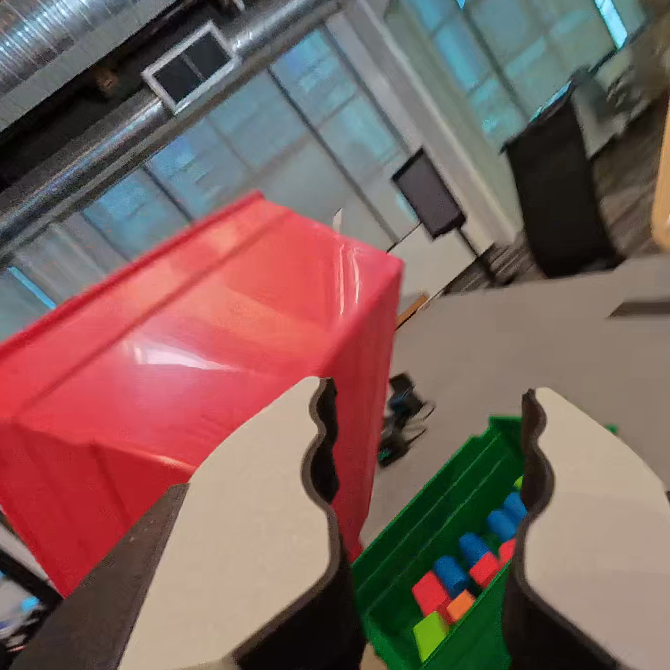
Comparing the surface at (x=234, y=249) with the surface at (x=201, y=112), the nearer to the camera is the surface at (x=234, y=249).
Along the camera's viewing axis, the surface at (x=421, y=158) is 81.4 in out.
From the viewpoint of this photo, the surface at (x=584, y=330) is 33.4 in away.
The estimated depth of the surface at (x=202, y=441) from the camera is 7.1 in.
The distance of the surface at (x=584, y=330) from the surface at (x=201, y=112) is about 208.1 in.
